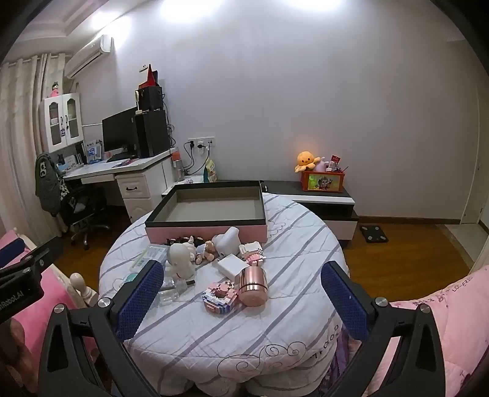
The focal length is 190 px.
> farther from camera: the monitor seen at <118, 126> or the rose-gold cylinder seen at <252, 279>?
The monitor lies farther out.
